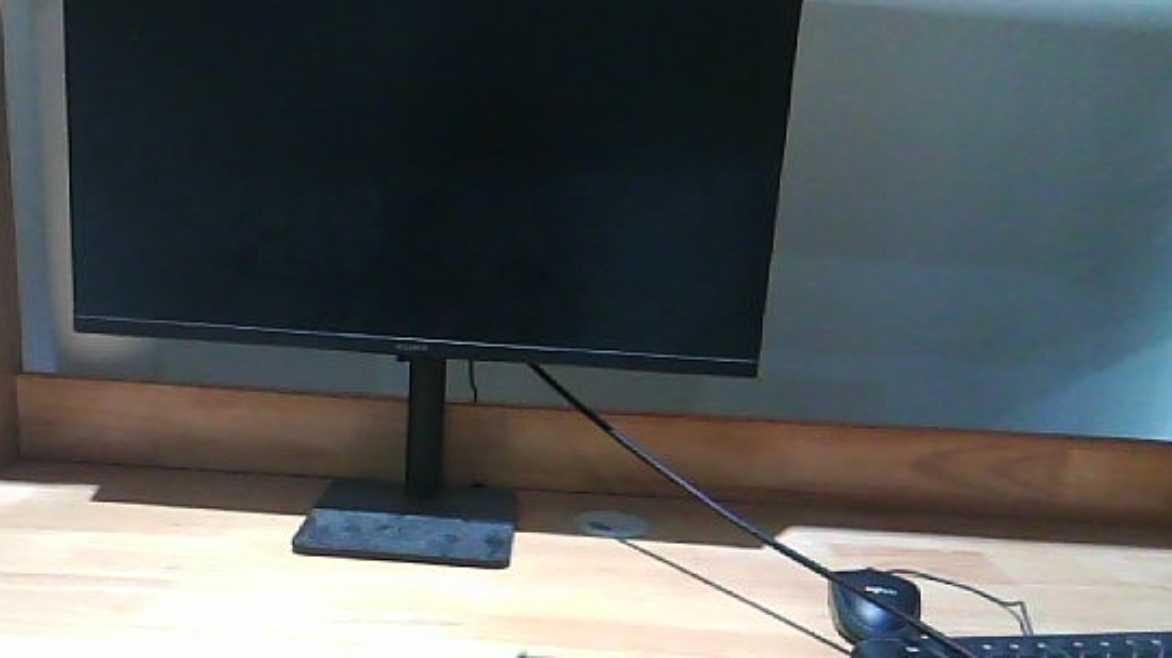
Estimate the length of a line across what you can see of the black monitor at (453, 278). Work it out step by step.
Physical size ≈ 53.3 cm
Edge pixels: (72, 278), (767, 278)
Apparent size = 767 - 72 = 695 px
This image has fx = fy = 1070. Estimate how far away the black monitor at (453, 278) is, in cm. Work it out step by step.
Depth = focal length · physical size / apparent size = 1070 · 53.3 / 695 = 82.1 cm
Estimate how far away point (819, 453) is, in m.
1.02
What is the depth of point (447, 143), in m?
0.80
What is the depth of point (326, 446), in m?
1.00
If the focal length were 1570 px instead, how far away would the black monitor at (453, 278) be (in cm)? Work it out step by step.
Depth = focal length · physical size / apparent size = 1570 · 53.3 / 695 = 120.4 cm
